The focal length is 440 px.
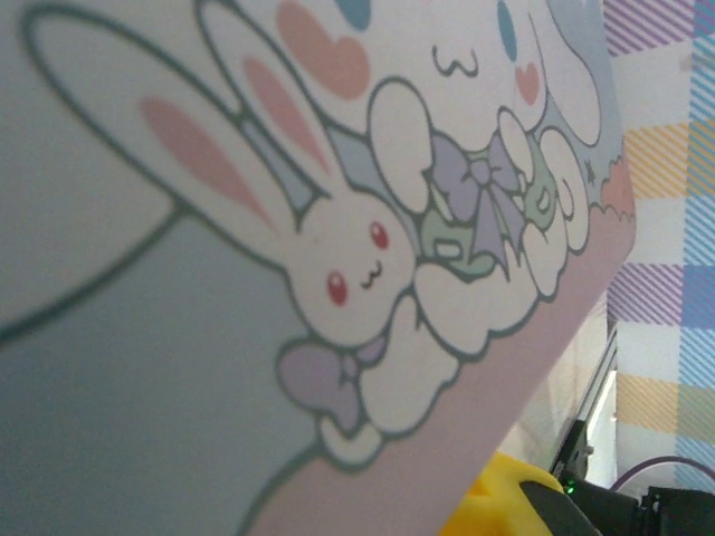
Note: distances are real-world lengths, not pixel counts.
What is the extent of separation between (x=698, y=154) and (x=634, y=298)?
0.654 feet

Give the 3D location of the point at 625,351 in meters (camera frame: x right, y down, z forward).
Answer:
(0.399, 0.119, 0.633)

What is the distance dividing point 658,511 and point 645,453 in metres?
0.398

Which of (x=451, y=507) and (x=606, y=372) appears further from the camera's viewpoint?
(x=606, y=372)

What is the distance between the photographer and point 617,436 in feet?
2.247

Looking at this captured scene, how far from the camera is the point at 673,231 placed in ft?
1.795

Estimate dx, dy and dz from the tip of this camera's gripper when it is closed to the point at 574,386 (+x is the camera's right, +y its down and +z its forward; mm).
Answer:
(236, 89, 368)

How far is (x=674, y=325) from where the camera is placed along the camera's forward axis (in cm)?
58.3

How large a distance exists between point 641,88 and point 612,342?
33.3cm

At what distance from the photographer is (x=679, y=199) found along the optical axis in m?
0.532

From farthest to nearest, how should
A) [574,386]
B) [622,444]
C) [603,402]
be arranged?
[622,444] → [603,402] → [574,386]

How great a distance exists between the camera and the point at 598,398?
1.806ft

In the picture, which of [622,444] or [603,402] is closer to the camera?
[603,402]

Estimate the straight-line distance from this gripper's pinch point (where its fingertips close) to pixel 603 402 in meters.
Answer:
0.595

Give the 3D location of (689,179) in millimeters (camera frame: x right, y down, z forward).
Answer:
(406, -108, 520)

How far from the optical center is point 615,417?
0.665 metres

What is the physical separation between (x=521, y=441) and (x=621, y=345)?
394 millimetres

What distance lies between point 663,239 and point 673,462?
0.342 metres

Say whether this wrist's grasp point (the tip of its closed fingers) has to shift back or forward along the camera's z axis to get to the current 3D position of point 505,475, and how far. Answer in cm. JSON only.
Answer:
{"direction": "back", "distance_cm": 2.9}

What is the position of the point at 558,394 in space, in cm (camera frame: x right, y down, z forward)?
(19.5, 11.8, 41.1)

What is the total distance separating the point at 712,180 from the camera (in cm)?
50.7

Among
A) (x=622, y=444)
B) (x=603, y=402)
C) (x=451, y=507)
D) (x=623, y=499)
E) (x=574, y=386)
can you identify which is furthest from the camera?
(x=622, y=444)

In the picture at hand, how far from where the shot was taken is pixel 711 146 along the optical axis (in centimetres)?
49.8

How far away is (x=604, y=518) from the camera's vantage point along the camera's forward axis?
36.8 centimetres

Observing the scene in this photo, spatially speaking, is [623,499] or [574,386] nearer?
[623,499]

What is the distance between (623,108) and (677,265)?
0.211 m

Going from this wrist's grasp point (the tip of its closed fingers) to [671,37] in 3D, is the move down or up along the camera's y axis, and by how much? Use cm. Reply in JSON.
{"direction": "up", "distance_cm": 29.6}
